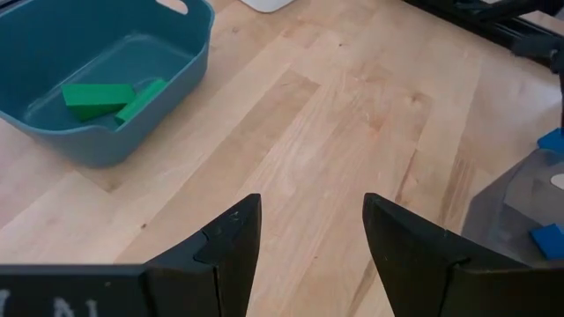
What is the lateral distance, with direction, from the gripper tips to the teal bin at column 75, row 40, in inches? It's 9.2in to the left.
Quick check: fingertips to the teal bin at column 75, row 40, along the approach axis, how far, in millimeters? The teal bin at column 75, row 40: 229mm.
